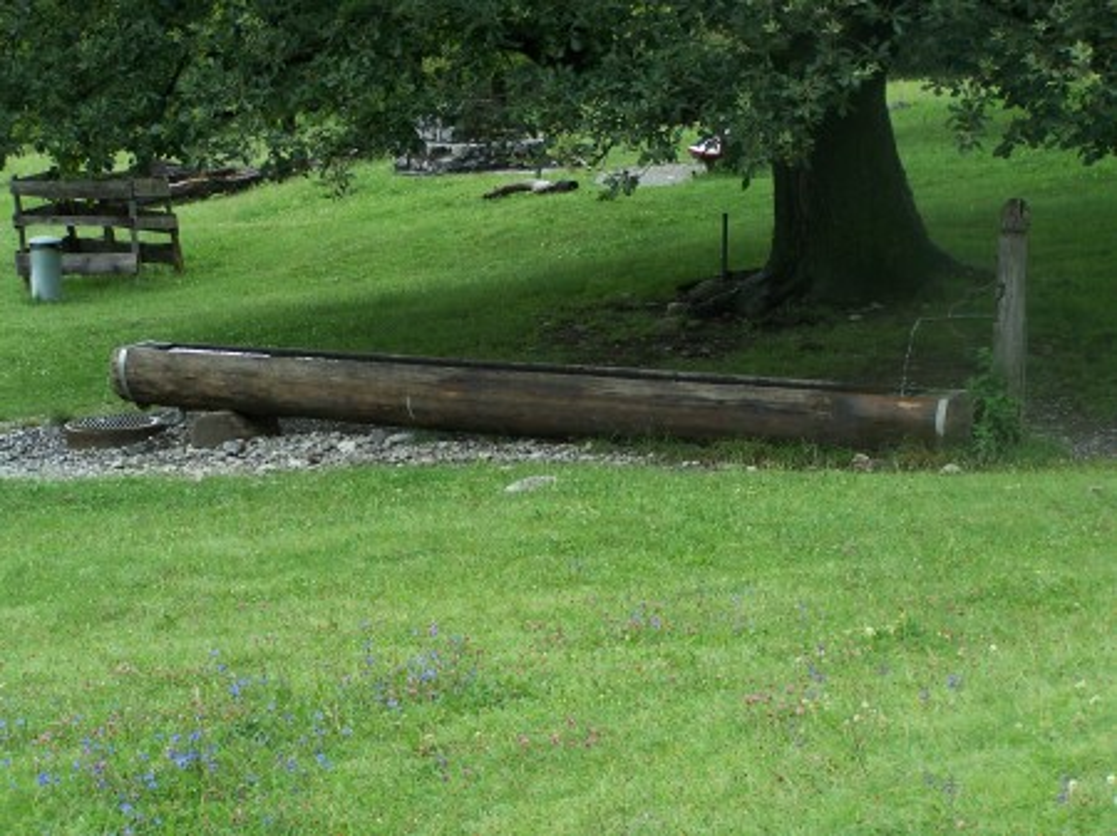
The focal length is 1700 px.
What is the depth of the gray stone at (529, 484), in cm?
1123.4
